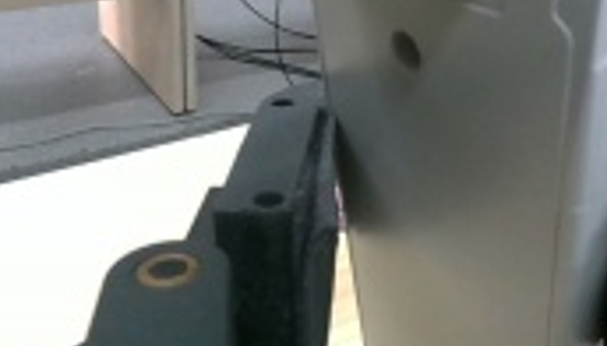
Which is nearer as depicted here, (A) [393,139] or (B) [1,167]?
(A) [393,139]

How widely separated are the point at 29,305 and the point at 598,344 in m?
0.396

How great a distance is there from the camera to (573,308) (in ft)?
0.240

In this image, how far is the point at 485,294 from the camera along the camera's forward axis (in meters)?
0.079

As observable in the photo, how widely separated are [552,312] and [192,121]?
1861 millimetres

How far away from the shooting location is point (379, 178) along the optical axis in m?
0.085

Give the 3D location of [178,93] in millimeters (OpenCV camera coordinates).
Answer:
(-301, -197, 1904)

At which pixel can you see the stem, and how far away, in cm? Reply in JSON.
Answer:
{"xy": [474, 195], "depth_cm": 7.2}

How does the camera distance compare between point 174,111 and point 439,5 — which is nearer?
point 439,5

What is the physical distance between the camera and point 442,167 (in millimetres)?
74

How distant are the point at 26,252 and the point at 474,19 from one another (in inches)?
17.69

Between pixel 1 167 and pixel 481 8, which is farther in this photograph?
pixel 1 167

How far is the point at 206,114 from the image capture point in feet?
6.307

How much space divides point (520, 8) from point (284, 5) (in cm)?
225.7

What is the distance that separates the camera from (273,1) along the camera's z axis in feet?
7.752

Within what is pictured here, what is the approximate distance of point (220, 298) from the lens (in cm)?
6.9

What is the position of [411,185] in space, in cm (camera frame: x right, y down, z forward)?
(1.1, 0.1, 8.0)

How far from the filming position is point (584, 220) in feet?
0.215
